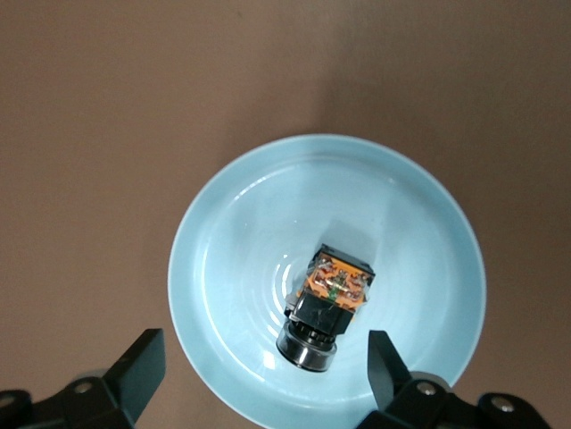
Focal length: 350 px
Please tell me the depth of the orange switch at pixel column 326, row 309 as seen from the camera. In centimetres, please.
About 19.1 cm from the camera.
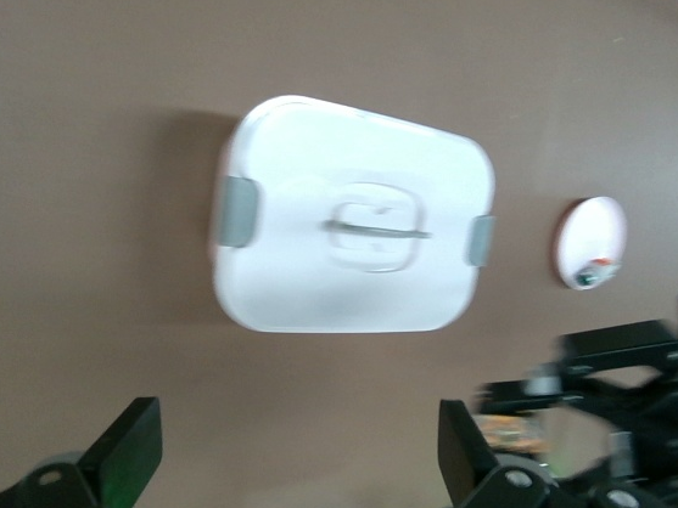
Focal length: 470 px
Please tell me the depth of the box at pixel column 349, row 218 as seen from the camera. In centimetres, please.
About 49.6 cm from the camera.
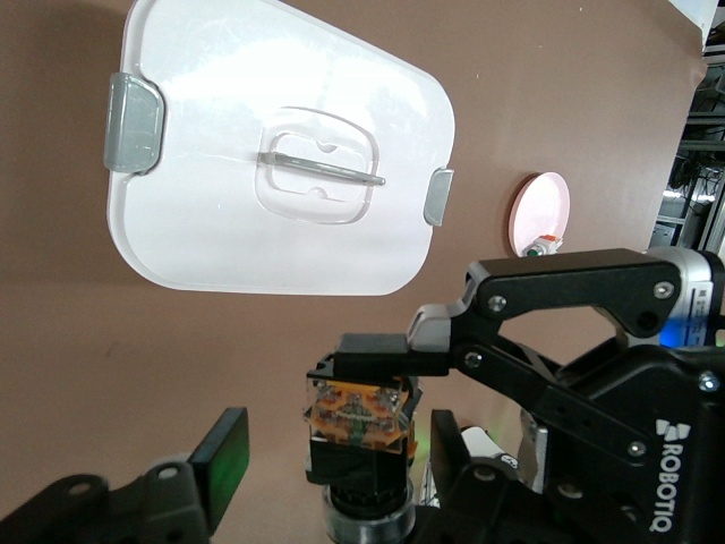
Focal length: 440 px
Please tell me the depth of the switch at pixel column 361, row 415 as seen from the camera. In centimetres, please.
About 14.0 cm from the camera.
